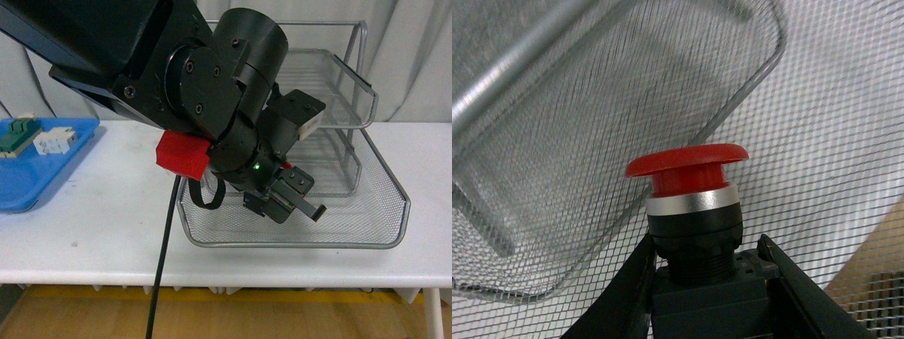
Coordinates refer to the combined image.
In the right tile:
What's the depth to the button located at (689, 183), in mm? 82 mm.
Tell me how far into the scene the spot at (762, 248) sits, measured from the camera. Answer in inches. 3.6 in.
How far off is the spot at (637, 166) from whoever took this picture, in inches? 3.3 in.
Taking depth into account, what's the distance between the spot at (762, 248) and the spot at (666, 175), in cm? 3.9 cm.
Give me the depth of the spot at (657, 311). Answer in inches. 2.9 in.
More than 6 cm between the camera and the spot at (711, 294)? Yes.
